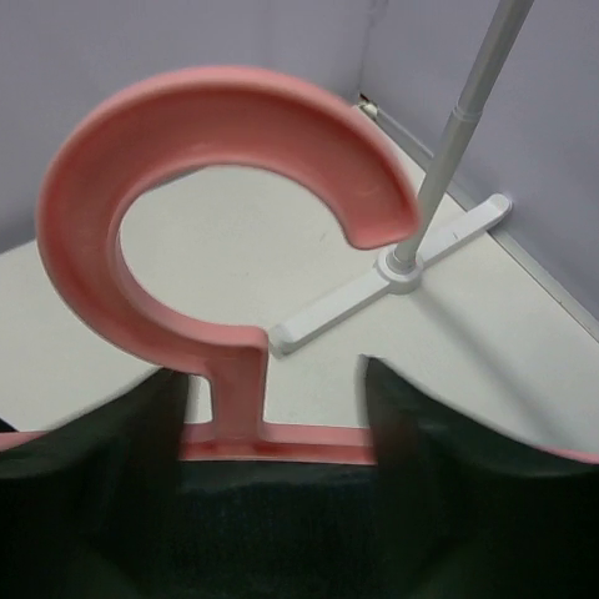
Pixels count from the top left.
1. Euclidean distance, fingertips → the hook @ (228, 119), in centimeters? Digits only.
9.4
